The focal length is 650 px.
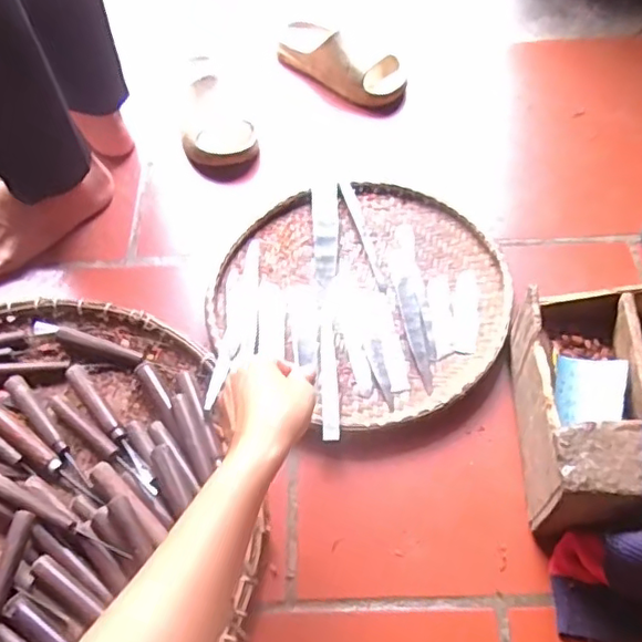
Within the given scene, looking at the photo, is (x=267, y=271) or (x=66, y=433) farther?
(x=267, y=271)

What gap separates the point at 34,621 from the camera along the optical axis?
55.2 cm

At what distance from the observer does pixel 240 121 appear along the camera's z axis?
2.829ft

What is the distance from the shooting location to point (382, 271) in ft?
2.52

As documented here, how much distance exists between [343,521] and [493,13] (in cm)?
83.6

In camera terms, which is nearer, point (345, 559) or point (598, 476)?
point (598, 476)

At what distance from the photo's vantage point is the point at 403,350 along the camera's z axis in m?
0.71

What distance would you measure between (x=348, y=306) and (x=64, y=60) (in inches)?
16.95

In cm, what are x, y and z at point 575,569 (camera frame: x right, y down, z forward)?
(21.5, 21.0, 55.0)

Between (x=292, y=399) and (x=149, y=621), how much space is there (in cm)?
17.4

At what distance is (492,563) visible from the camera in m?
0.59

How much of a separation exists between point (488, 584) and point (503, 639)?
0.146 ft

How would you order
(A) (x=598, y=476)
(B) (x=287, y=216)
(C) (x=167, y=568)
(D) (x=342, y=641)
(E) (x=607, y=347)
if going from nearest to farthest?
(C) (x=167, y=568)
(A) (x=598, y=476)
(D) (x=342, y=641)
(E) (x=607, y=347)
(B) (x=287, y=216)

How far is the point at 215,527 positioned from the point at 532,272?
50.6cm

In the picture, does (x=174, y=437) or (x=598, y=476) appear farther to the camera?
(x=174, y=437)

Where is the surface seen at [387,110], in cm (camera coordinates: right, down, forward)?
(9.5, -30.0, 92.4)

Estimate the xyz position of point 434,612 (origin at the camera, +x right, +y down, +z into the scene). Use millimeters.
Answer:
(98, 252, 561)

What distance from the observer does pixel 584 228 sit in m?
0.79

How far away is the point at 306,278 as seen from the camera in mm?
772

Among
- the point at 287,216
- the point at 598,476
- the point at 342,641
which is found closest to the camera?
the point at 598,476

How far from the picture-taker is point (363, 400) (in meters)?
0.68

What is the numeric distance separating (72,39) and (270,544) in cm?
59.4

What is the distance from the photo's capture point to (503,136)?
894 mm
